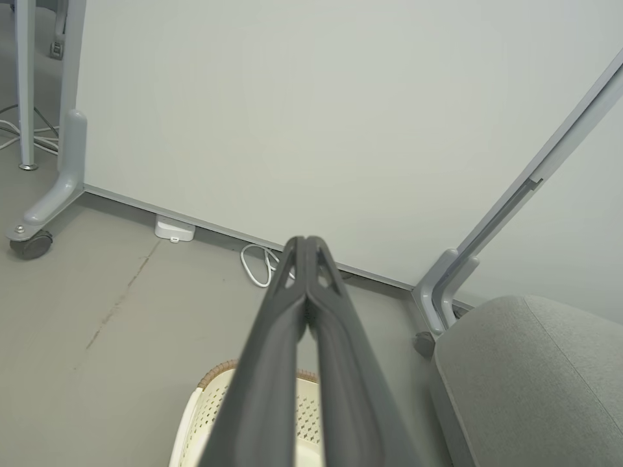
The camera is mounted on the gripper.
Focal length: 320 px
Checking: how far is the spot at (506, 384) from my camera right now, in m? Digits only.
0.513
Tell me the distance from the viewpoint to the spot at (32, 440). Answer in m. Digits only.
0.416
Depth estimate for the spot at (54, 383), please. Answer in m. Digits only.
0.476
